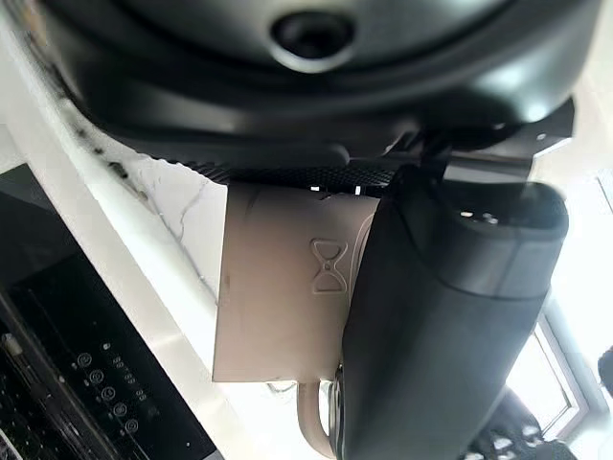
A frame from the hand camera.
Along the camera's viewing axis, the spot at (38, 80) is 32.2 centimetres out.
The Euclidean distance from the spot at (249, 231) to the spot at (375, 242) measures 3.9 centimetres.
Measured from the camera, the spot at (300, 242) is 9.1 centimetres away.
